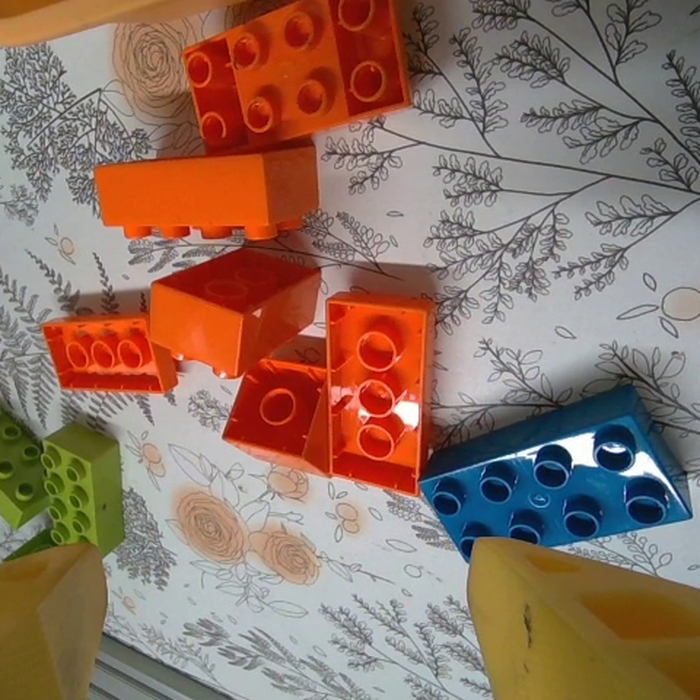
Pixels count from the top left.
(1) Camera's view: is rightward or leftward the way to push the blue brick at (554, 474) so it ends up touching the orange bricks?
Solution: Leftward.
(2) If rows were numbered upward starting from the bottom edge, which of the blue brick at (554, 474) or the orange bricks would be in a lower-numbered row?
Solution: The blue brick.
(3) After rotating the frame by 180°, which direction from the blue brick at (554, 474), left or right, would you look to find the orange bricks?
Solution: Right.
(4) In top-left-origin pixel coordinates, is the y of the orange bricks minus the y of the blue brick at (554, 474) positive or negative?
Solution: Negative.
